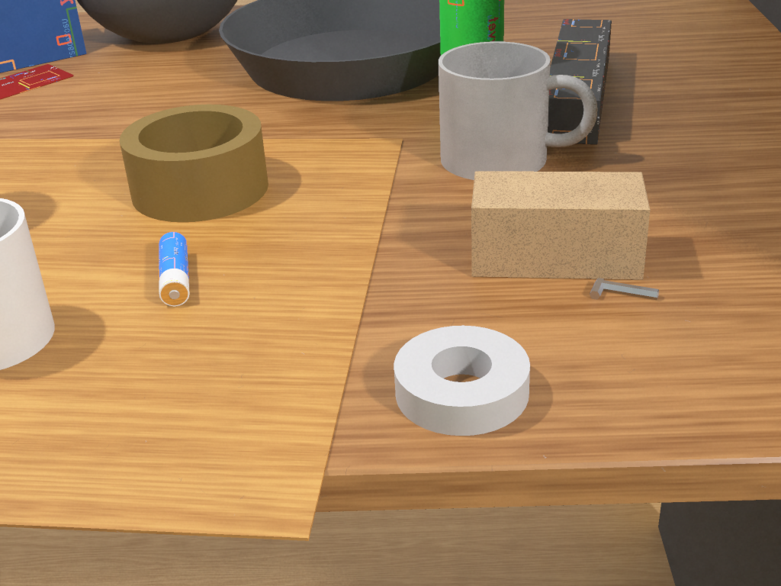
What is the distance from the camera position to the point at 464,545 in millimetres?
1625

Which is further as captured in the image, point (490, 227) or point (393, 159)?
point (393, 159)

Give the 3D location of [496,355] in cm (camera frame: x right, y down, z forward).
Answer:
(5.6, 3.4, 54.1)

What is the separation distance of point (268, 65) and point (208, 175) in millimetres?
222

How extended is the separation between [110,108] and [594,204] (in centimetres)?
50.2

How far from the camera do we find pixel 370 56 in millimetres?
995

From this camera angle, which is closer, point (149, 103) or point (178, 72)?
point (149, 103)

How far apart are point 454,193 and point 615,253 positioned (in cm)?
16.0

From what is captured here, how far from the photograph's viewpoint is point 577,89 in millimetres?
740

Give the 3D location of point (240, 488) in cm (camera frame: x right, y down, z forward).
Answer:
(-7.2, 9.4, 48.9)

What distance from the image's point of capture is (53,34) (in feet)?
3.376

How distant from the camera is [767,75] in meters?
0.913

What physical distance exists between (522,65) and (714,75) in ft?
0.772

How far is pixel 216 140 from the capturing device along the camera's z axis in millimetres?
785

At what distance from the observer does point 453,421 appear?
1.681 ft

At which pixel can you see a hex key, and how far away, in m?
(622, 289), 0.618 m

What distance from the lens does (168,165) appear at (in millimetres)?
701

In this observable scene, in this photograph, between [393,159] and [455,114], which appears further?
[393,159]
